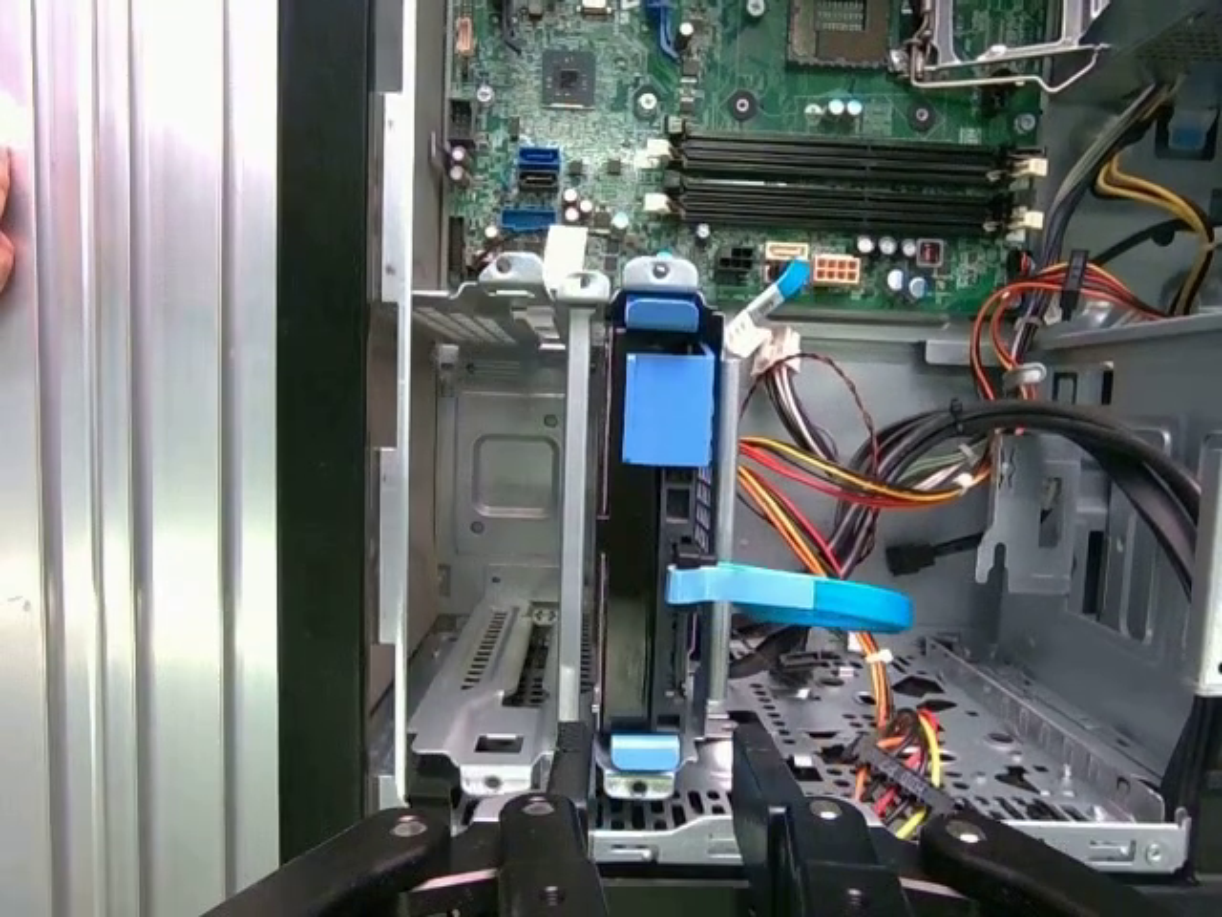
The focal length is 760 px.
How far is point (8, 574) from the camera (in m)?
0.34
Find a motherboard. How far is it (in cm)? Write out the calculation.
Location: (739, 138)
Endpoints: (447, 136), (1030, 163)
Size in the image = √((1030 - 447)² + (163 - 136)²) = 584 px
True size ≈ 23.3 cm
Depth = focal length × true size / size in the image = 760 × 23.3 / 584 = 30.3 cm
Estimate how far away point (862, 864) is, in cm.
9.5
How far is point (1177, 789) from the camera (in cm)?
19.8
